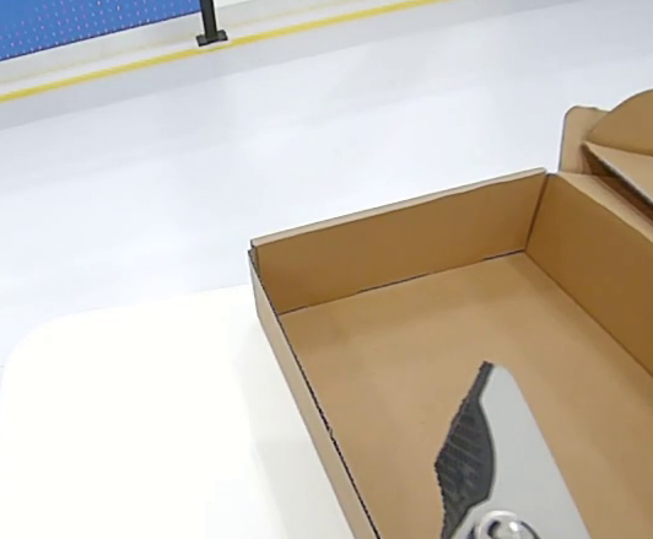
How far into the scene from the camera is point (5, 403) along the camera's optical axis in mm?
355

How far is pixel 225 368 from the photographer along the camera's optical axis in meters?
0.389

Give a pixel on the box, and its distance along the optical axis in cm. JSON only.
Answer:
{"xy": [632, 436], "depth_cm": 36.6}

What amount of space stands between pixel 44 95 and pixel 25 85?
0.183 meters

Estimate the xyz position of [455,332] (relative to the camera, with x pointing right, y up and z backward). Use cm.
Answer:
(8.4, -4.2, -42.4)

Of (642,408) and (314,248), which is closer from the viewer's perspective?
(642,408)

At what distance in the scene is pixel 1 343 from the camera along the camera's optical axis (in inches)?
52.50

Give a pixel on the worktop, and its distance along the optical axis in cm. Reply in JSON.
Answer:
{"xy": [141, 511], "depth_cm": 30.5}

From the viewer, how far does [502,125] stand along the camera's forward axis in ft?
6.501

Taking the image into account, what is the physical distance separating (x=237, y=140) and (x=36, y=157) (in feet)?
2.422

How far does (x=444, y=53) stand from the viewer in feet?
7.781

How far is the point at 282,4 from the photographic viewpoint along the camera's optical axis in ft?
9.072

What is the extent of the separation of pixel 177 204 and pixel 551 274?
4.687 ft

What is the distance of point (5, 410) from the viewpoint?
350 millimetres

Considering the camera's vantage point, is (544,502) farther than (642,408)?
No

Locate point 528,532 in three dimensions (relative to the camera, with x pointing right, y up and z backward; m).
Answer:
(0.029, -0.038, -0.090)

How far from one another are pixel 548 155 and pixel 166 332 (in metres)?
1.645

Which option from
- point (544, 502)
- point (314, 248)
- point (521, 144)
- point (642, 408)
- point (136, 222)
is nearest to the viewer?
point (544, 502)

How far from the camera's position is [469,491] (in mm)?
106
